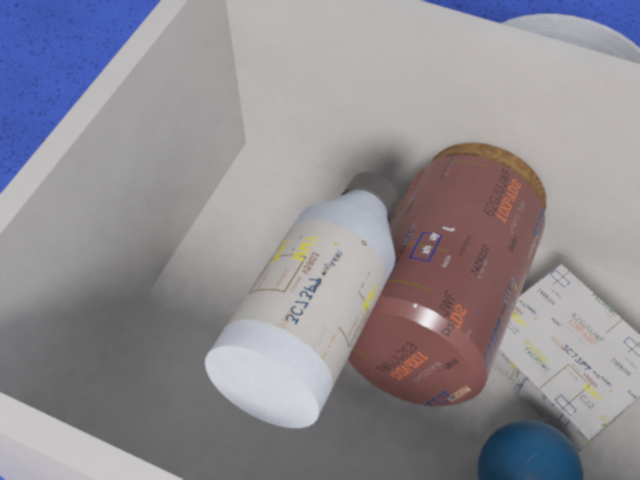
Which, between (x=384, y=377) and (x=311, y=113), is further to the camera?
(x=311, y=113)

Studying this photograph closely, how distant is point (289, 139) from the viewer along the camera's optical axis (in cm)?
56.9

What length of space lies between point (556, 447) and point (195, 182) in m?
0.29

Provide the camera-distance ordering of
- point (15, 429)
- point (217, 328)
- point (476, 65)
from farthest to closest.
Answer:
point (217, 328)
point (476, 65)
point (15, 429)

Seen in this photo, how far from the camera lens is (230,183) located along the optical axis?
576mm

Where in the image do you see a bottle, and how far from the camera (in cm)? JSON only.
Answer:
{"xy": [308, 306], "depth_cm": 34.1}

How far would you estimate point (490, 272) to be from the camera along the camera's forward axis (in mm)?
418

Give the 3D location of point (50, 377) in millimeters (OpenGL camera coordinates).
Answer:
(-154, -78, -442)

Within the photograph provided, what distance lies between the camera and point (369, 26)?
448mm

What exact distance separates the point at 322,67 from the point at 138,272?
0.579 feet

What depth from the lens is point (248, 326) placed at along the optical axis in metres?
0.33

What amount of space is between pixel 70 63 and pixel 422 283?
1.305ft

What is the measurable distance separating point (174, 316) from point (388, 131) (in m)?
0.19

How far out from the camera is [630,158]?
44.3 centimetres

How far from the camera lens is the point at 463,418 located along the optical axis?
0.48m

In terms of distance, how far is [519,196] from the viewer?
1.495 ft

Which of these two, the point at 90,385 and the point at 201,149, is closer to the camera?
the point at 90,385

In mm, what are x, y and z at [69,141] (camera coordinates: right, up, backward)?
(-123, 48, -382)
